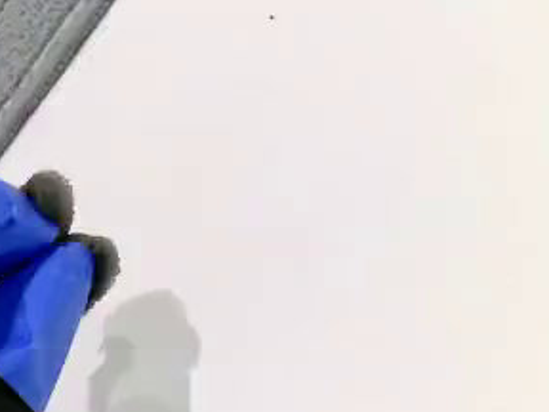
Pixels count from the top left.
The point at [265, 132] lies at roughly 15.2 centimetres from the camera.
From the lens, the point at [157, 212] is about 16.1 centimetres away.
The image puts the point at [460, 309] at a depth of 12.5 centimetres.
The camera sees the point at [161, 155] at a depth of 16.5 centimetres.
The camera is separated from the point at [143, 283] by 15.8 centimetres.
